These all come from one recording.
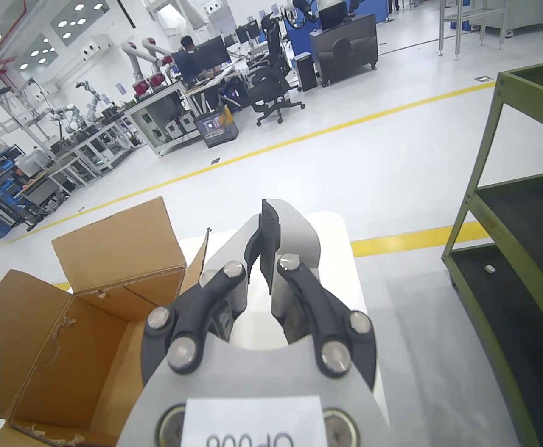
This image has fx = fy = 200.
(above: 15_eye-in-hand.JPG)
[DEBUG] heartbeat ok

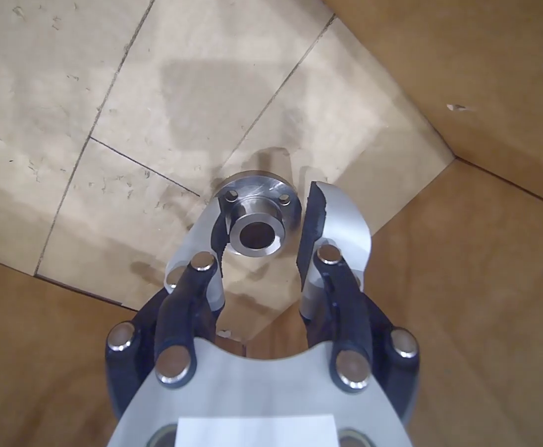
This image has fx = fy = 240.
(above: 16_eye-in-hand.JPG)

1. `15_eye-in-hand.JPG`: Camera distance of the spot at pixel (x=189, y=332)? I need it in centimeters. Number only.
6.3
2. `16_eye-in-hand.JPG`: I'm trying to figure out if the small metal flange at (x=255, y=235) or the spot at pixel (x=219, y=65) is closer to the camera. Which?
spot at pixel (x=219, y=65)
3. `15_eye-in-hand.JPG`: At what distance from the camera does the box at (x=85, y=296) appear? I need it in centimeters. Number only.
40.7
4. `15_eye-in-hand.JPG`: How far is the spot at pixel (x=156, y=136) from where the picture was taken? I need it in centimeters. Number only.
350.9
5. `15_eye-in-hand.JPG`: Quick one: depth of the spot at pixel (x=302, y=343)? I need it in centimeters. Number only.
6.1
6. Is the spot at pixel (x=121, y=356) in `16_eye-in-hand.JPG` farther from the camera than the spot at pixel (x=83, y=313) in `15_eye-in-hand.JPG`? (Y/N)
N.
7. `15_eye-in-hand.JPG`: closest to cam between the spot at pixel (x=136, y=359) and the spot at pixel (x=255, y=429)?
spot at pixel (x=255, y=429)
